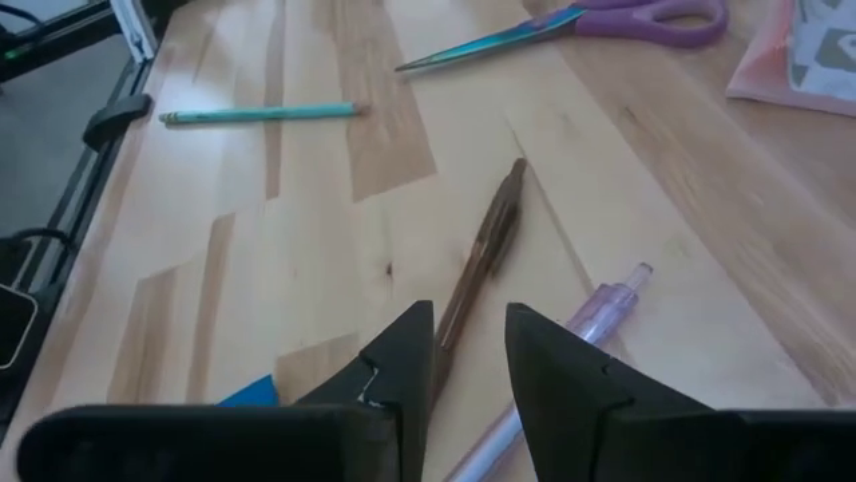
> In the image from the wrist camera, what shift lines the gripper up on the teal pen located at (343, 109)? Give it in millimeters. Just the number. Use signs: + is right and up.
-66, +39
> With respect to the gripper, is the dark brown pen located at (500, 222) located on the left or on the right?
right
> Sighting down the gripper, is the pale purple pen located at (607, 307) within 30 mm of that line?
No
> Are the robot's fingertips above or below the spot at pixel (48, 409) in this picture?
Above
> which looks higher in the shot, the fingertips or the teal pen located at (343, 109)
The teal pen located at (343, 109)
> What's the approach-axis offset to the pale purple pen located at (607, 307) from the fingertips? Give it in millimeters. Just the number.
44
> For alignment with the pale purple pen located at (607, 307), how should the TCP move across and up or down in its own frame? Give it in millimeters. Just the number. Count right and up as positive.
+54, -21
